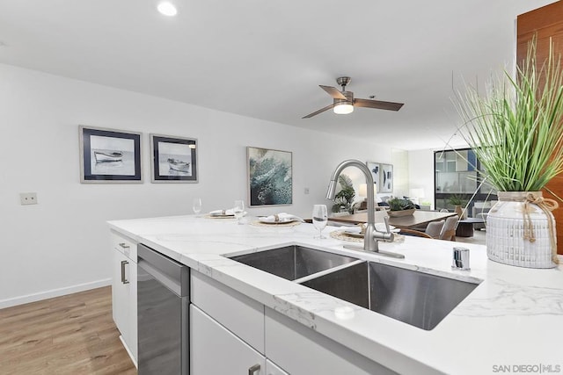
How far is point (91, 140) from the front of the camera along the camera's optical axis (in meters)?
3.11

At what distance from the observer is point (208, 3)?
5.98 ft

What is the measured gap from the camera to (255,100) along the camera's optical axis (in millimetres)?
3820

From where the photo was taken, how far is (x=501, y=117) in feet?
2.75

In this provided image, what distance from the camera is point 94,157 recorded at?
3137 mm

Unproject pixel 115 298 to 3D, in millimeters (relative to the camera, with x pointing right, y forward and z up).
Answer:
(-1201, 1997, -803)

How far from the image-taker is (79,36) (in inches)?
86.3

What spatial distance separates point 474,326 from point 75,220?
364 centimetres

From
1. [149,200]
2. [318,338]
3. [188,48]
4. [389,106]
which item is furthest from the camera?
[149,200]

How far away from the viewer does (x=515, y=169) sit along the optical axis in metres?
0.84

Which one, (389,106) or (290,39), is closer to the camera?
(290,39)

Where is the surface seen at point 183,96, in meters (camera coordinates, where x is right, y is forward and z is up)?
(-1.28, 3.59, 1.19)

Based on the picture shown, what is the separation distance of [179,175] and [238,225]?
230cm

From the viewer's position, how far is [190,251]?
1.12 meters

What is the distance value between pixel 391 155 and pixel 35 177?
320 inches

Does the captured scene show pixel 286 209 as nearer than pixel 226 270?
No

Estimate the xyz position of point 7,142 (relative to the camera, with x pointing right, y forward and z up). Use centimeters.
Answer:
(-265, 267, 43)

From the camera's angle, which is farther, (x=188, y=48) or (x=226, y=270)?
(x=188, y=48)

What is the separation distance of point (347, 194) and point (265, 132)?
7.80ft

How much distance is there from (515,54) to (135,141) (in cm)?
359

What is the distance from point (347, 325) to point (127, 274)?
1.62 metres

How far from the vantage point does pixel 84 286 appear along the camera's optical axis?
10.0ft

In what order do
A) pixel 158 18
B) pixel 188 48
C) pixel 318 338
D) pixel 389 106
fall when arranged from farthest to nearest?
pixel 389 106, pixel 188 48, pixel 158 18, pixel 318 338
